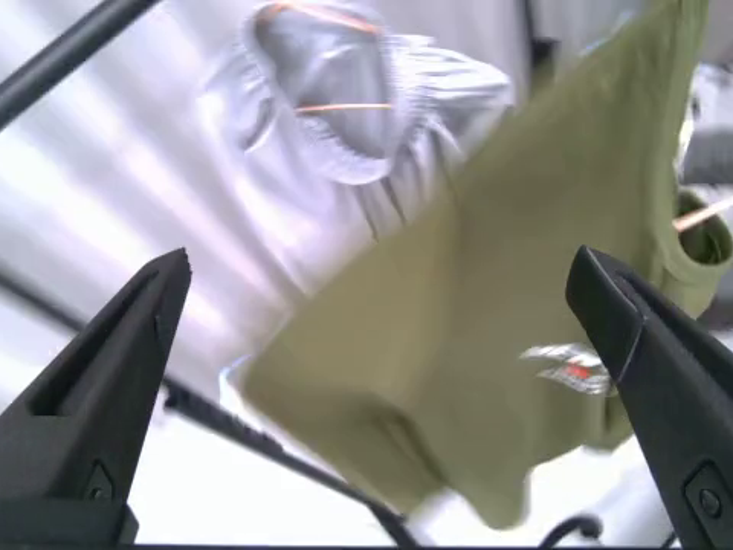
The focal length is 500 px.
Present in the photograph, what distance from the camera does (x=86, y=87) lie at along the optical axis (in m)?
0.943

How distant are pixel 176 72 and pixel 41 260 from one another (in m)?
0.513

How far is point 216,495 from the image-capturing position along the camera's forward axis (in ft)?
4.623

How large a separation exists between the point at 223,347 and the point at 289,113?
113.0 centimetres

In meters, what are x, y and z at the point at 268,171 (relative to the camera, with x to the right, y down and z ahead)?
(-0.128, -0.133, 0.640)

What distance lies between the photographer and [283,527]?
1.280 metres

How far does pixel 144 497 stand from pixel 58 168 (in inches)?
40.78

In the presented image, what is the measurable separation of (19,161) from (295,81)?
0.714 m

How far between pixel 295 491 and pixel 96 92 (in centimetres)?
107.7

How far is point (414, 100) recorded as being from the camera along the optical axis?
0.499 m

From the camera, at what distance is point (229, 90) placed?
0.561 meters

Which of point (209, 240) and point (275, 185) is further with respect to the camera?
point (209, 240)

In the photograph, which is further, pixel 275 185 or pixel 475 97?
pixel 275 185

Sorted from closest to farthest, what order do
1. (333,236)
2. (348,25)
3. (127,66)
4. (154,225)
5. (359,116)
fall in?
(348,25)
(359,116)
(333,236)
(127,66)
(154,225)

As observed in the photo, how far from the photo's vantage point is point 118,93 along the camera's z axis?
98.5 centimetres

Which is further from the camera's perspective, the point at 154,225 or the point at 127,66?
the point at 154,225

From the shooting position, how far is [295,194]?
2.253 feet

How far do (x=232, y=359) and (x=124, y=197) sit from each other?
25.85 inches

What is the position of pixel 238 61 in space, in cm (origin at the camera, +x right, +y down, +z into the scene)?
(-13.8, -23.0, 52.8)

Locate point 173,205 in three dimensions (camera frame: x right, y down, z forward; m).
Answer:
(-0.473, -0.169, 1.190)

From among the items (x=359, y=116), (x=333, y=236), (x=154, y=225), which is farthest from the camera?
(x=154, y=225)

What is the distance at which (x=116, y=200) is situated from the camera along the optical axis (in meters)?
1.099

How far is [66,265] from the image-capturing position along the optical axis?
110.4 cm
